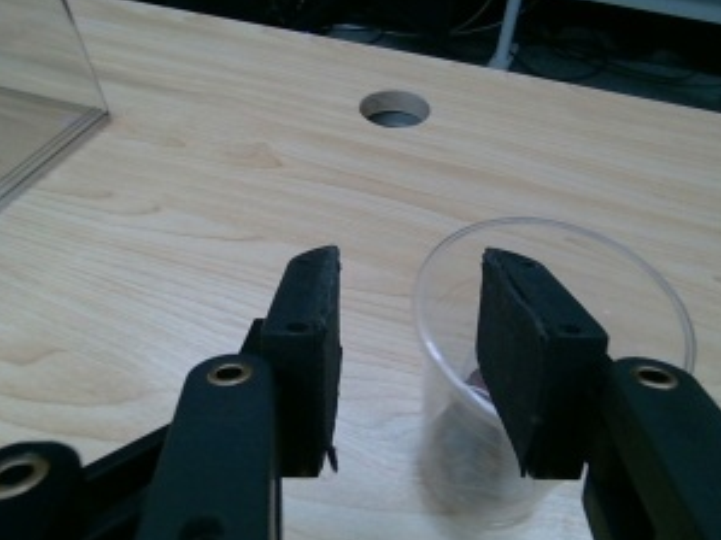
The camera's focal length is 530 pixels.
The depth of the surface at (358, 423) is 211 mm.
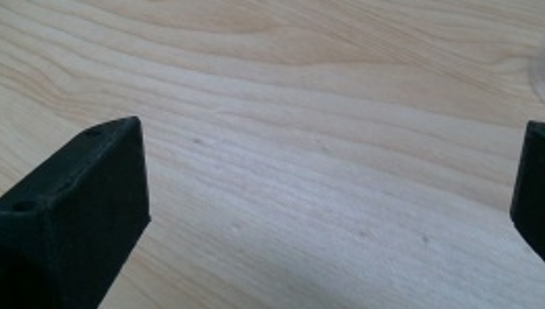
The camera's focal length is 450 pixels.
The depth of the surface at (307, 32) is 198 mm.
